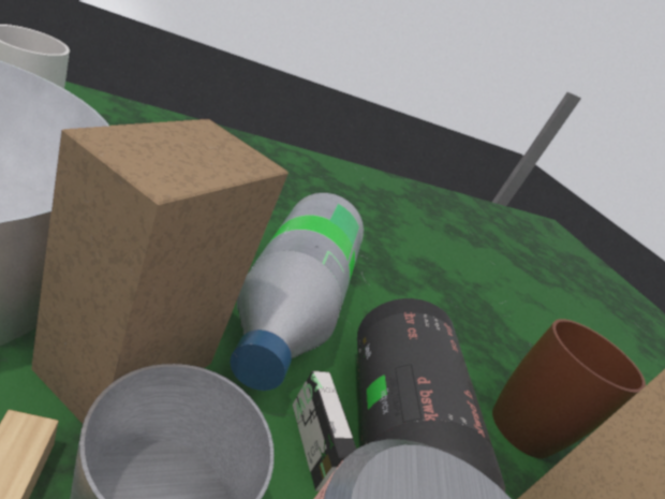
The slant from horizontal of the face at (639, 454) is 90°.
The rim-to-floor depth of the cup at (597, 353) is 7 cm.
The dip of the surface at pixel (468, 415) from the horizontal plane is 10°.
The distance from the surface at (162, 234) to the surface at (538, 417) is 27 cm.
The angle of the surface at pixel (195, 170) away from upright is 90°.
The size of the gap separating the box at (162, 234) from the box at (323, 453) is 5 cm.
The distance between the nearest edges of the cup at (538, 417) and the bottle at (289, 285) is 13 cm.
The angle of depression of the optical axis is 28°.
